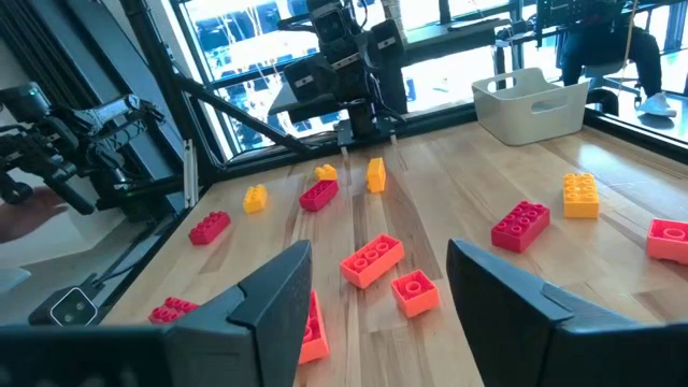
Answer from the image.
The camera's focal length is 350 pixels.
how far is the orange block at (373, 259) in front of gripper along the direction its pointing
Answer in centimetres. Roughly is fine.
22 cm
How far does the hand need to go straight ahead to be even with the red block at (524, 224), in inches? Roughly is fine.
9 in
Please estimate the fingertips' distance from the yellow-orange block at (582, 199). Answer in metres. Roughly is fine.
0.36 m
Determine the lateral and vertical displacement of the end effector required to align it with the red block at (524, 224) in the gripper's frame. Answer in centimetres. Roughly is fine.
Right 16 cm and down 10 cm
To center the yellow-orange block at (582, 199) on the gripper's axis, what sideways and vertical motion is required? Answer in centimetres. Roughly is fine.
Right 24 cm and down 8 cm
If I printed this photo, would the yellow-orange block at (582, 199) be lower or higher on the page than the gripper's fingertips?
Higher
